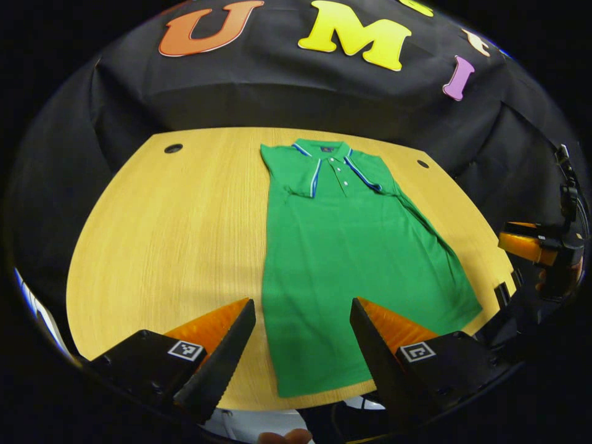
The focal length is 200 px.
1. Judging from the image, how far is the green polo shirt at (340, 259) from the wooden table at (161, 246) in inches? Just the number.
10.5
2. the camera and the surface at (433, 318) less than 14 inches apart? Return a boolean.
true
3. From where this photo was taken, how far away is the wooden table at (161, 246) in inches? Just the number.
9.6
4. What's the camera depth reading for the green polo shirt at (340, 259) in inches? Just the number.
10.6
